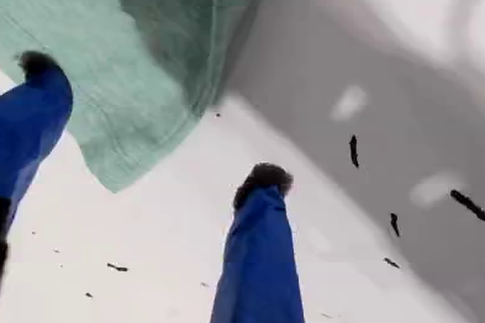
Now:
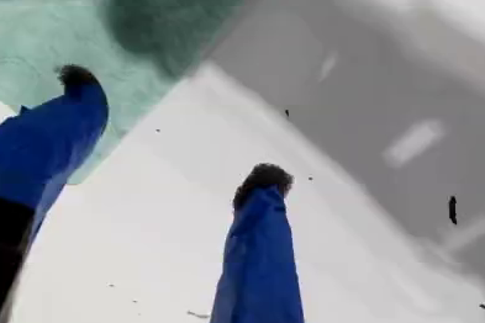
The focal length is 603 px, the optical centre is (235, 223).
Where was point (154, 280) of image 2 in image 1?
[71, 225]
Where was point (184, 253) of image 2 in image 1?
[98, 195]
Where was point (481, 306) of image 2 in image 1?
[386, 260]
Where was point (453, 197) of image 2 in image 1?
[352, 134]
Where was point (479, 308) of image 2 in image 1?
[383, 262]
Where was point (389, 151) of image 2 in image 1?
[288, 80]
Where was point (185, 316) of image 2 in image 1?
[102, 266]
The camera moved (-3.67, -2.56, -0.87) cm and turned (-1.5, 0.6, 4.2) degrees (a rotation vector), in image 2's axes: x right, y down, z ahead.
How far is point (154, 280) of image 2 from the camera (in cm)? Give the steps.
In image 1: (71, 225)
Lens distortion: small
Corrected for the turn = (71, 225) rotated by (1.5, -0.6, -4.2) degrees = (64, 221)
Parallax in x = 64 - 154 = -90 px
Pixels from centre = 64 - 235 = -171 px
Depth = (focal length * move right - pixels from centre * move ahead) / parallax = (603 * (-3.67) - (-171) * (-0.87)) / (-90) = (-2213.01 - 148.77) / (-90) = -2361.78 / (-90) = 26.2 cm
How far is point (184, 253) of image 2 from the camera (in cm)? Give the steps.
In image 1: (98, 195)
Lens distortion: small
Corrected for the turn = (98, 195) rotated by (1.5, -0.6, -4.2) degrees = (89, 189)
Parallax in x = 89 - 184 = -95 px
Pixels from centre = 89 - 235 = -146 px
Depth = (focal length * move right - pixels from centre * move ahead) / parallax = (603 * (-3.67) - (-146) * (-0.87)) / (-95) = (-2213.01 - 127.02) / (-95) = -2340.03 / (-95) = 24.6 cm
